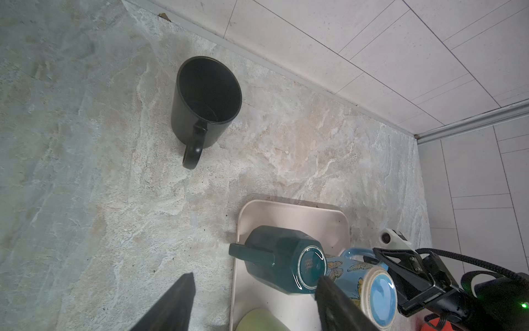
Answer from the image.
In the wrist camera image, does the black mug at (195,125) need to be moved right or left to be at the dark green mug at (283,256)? Right
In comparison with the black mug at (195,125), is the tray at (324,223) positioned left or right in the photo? Right
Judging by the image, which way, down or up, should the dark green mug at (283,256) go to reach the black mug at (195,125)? Up
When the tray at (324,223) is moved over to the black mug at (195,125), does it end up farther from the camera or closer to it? Closer
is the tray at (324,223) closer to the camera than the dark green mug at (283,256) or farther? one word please Farther
